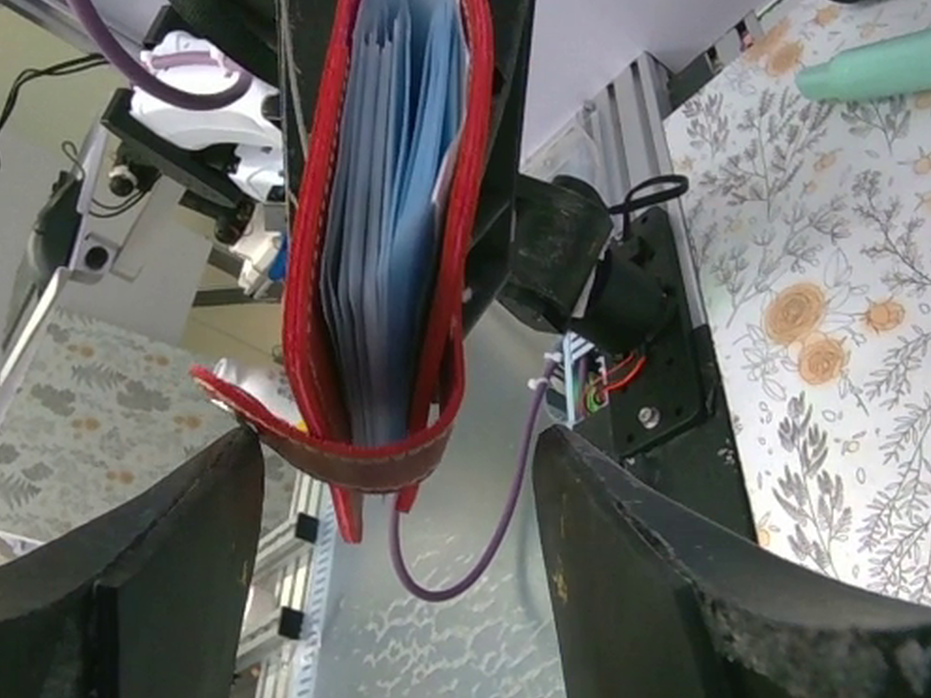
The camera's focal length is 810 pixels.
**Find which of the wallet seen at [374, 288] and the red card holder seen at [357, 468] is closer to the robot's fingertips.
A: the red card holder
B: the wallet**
A

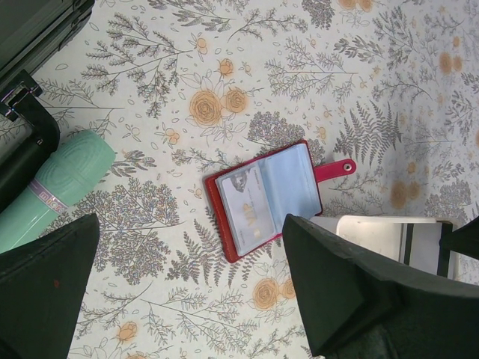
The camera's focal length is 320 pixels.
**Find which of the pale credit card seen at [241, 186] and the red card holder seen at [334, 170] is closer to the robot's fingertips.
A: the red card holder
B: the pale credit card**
B

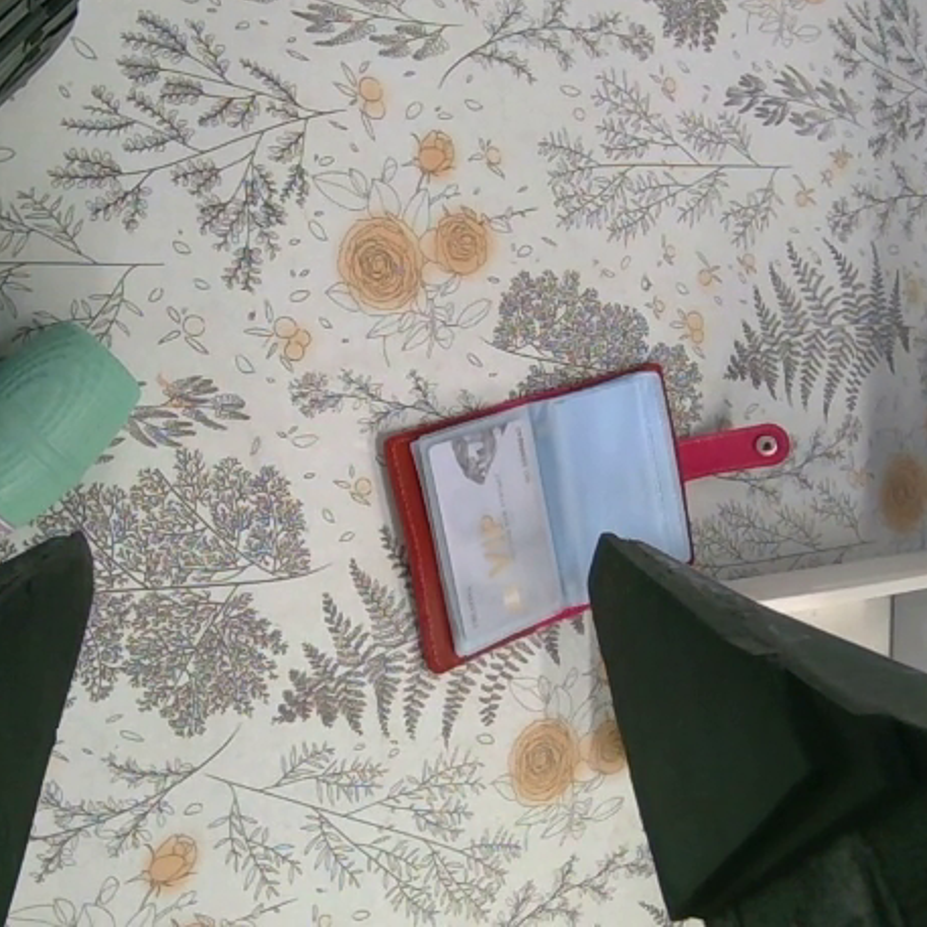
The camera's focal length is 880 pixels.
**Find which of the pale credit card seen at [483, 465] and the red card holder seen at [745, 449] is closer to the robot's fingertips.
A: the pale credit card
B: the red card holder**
A

